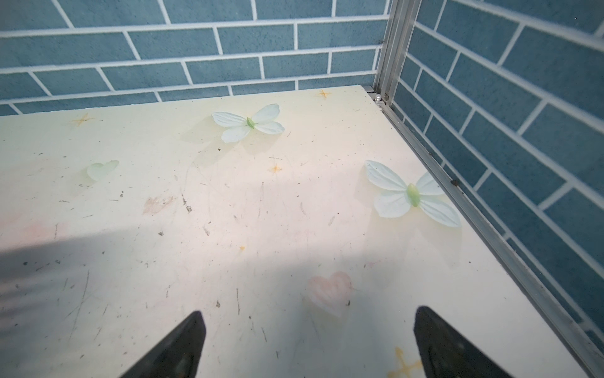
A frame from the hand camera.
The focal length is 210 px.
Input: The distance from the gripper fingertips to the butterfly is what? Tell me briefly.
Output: 19.3 cm from the fingertips.
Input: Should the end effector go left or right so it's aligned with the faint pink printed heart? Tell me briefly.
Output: From what I can see, right.
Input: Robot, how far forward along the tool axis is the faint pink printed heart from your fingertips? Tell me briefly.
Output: 5.9 cm forward.
